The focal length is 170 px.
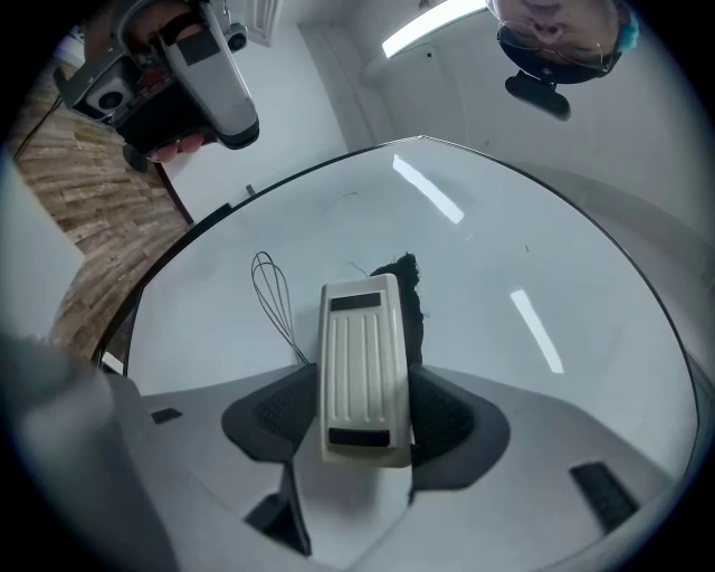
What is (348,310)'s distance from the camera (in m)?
0.10

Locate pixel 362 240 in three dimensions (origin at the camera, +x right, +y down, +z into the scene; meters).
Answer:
(0.002, -0.049, 0.177)

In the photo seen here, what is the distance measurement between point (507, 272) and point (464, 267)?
0.04m

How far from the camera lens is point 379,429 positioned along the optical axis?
6.8cm

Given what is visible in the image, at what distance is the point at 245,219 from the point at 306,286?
0.731 ft

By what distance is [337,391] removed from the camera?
79mm

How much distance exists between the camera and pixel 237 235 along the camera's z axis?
23.4 cm

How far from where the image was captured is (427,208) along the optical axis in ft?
0.63

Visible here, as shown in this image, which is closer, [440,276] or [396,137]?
[440,276]

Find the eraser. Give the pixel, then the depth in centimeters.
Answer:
(361, 346), 8.9 centimeters

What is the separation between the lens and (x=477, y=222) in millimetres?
167

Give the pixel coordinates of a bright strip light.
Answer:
(435, 25)

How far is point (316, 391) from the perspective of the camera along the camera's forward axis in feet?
0.27

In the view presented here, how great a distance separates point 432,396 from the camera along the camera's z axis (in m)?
0.06

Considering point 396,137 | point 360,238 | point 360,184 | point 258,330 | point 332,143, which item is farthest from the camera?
point 396,137

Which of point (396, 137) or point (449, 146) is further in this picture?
point (396, 137)

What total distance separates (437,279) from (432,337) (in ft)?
0.17

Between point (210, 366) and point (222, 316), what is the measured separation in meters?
0.05

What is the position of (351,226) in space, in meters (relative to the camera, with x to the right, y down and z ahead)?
(-0.011, -0.071, 0.193)
